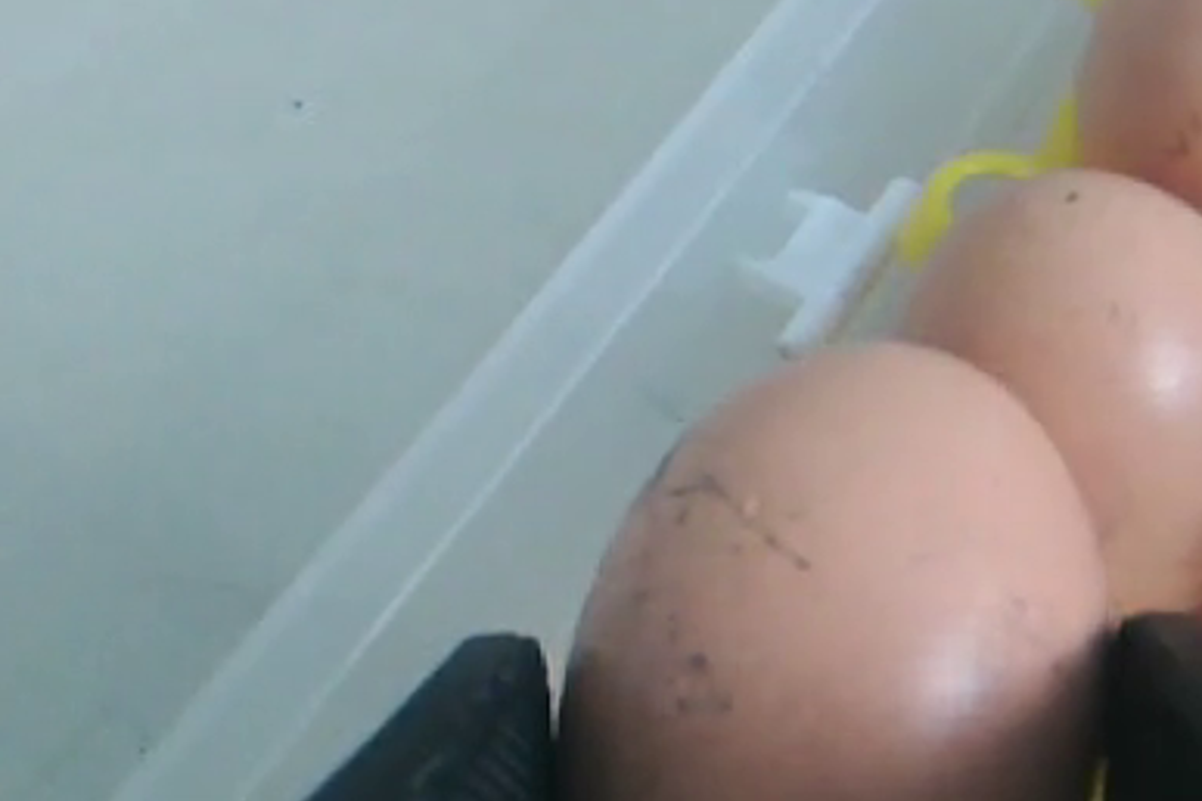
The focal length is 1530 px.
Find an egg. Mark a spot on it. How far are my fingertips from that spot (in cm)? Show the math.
Where the fingertips would meet: pixel (826, 741), depth ≈ 12.0 cm
Egg: pixel (833, 696), depth ≈ 9.9 cm
Forward = object depth - fingertip depth = 9.9 - 12.0 = -2.1 cm
Right of the fingertips ≈ 0.0 cm
Down from the fingertips ≈ -0.9 cm
Distance = √(forward² + right² + down²) = √((-2.1)² + 0.0² + (-0.9)²) = 2.3 cm
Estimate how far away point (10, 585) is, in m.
0.219
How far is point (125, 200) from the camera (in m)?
0.260
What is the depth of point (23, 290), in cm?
25.1
